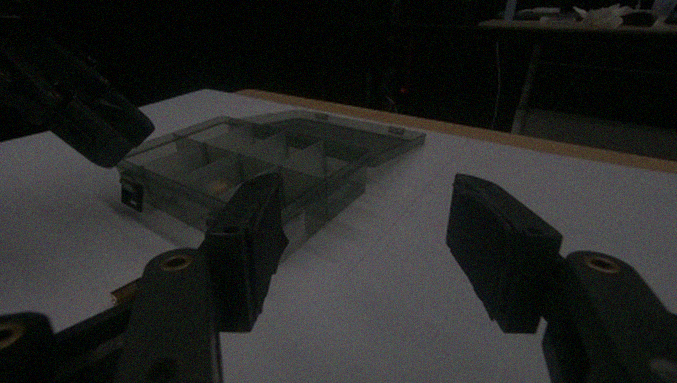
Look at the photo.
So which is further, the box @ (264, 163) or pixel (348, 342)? the box @ (264, 163)
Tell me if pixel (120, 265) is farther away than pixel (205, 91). no
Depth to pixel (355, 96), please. about 179.9 cm
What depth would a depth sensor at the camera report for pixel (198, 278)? about 6.5 cm
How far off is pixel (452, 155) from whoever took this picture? about 39.0 cm
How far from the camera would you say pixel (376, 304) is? about 20.8 cm
